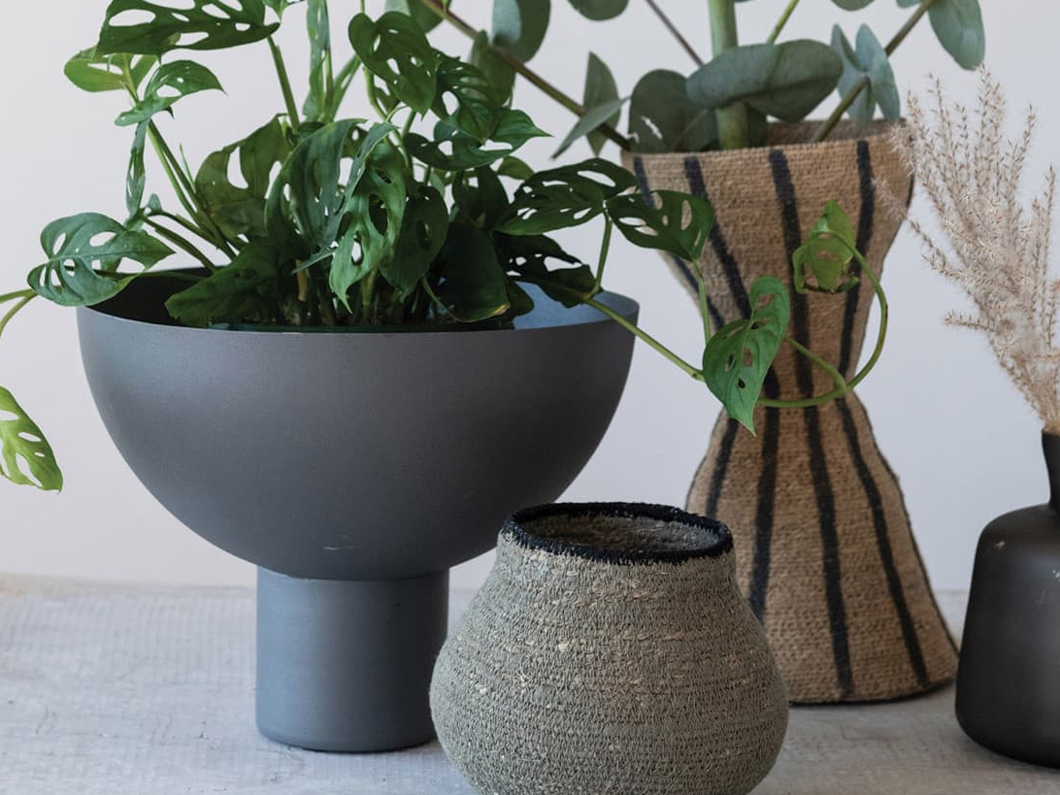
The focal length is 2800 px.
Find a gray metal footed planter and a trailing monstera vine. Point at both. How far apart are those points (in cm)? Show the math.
Gray metal footed planter: at (353, 477), depth ≈ 134.7 cm
Trailing monstera vine: at (335, 205), depth ≈ 133.6 cm
Offset across the image ≈ 13.1 cm
Depth offset = 134.7 - 133.6 = 1.1 cm
Straight-line distance = sqrt(offset across the image^2 + depth offset^2) = sqrt(13.1^2 + 1.1^2) = 13.1 cm
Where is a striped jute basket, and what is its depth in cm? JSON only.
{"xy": [827, 450], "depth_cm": 148.5}
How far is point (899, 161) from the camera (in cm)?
146.7
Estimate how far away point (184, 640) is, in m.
1.610
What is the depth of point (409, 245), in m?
1.330
